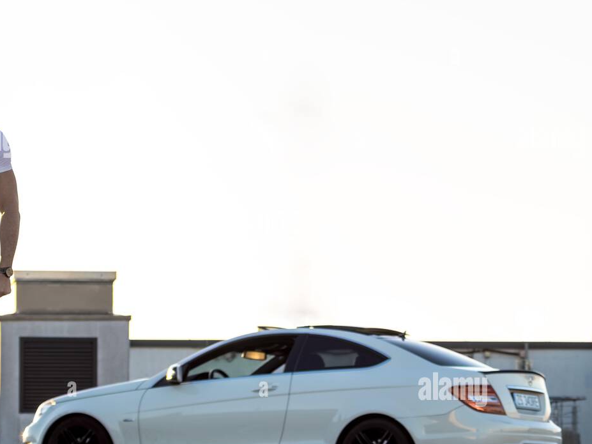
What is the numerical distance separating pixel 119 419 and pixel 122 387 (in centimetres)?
34

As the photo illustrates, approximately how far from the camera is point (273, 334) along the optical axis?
1203 cm

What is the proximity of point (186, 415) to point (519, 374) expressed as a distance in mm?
2952

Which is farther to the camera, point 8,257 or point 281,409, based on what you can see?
point 281,409

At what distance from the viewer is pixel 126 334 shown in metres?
19.6

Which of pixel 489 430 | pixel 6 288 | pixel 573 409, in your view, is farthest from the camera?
pixel 573 409

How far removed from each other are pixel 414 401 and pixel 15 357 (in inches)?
392

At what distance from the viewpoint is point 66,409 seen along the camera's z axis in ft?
40.7

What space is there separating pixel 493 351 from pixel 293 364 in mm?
13657

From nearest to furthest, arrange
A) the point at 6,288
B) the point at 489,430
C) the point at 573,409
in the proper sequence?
the point at 6,288 → the point at 489,430 → the point at 573,409

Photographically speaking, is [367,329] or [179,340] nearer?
[367,329]

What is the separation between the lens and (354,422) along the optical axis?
1124 centimetres

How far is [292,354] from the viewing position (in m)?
11.8

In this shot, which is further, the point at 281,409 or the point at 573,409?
the point at 573,409

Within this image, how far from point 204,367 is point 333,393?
4.63 ft

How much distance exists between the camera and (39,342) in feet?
64.1

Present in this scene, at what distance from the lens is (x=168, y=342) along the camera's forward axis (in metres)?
25.6

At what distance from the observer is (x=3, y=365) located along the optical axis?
63.7 ft

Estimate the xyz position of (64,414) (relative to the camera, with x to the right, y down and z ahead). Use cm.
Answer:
(-216, 179, 1237)

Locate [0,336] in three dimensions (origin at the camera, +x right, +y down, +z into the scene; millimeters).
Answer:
(-4317, 1681, 19416)

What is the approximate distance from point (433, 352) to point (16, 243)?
4.91 m

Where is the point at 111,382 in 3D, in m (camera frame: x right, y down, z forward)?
(-2.76, 2.41, 19.90)

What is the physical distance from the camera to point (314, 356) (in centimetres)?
1177
